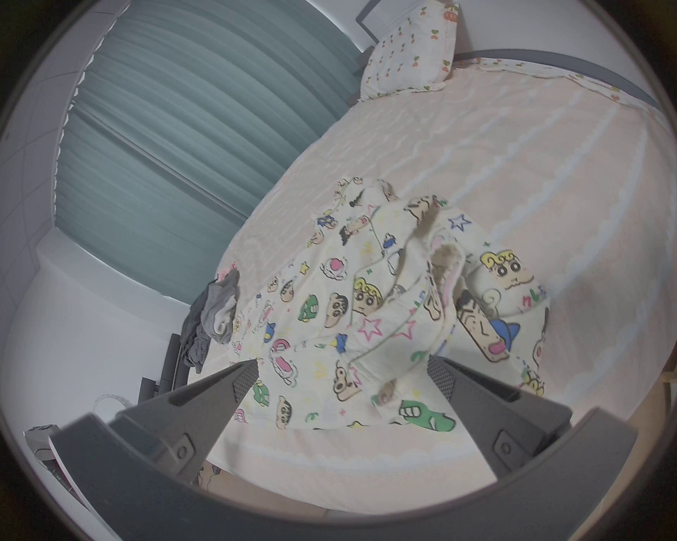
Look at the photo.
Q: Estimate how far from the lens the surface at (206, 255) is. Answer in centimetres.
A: 171.6 centimeters.
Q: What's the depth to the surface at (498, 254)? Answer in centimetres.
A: 13.4 centimeters.
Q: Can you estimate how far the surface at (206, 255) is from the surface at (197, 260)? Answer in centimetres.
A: 13.6 centimeters.
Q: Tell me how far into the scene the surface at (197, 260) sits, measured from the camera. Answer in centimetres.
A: 171.1 centimeters.
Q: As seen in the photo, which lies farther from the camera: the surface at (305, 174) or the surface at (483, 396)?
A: The surface at (305, 174).
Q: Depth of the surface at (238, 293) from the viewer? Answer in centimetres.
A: 61.4 centimeters.
